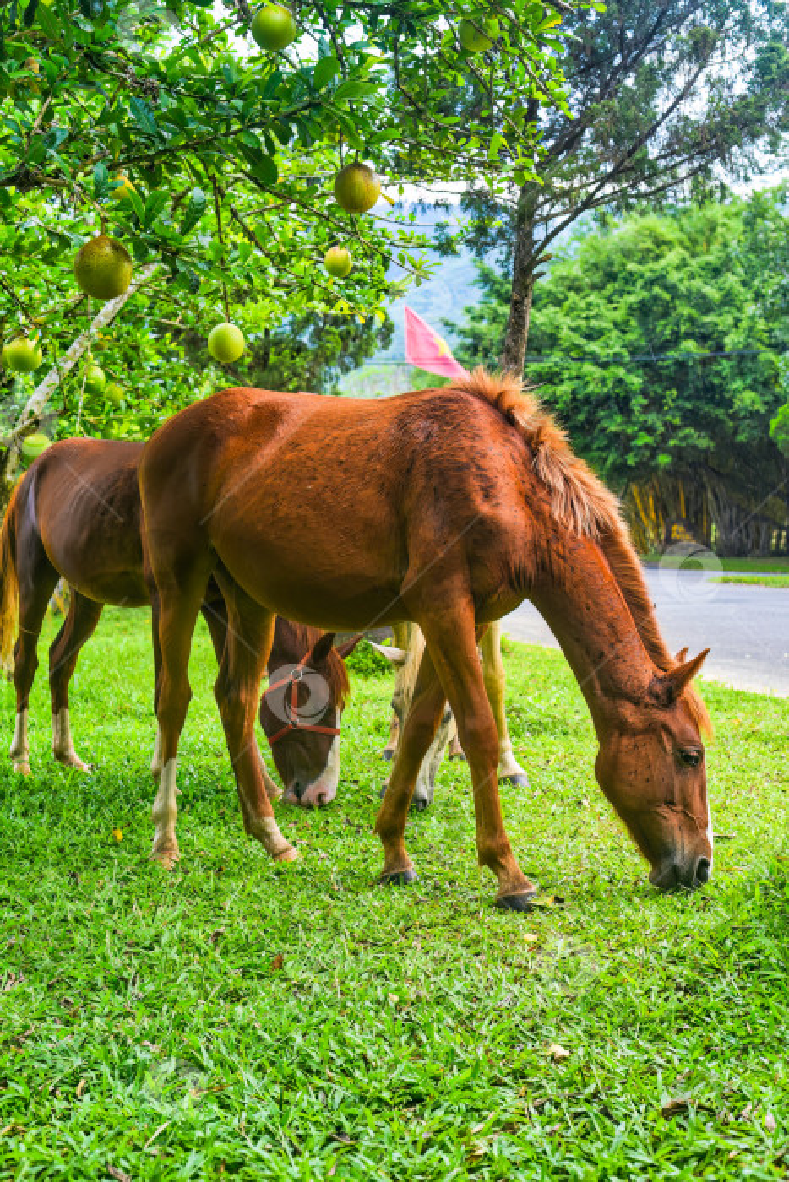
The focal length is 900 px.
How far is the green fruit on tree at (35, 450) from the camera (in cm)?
610.0
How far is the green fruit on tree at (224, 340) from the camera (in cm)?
368.8
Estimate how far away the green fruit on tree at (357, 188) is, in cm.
310.4
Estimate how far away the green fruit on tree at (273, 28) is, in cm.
263.3
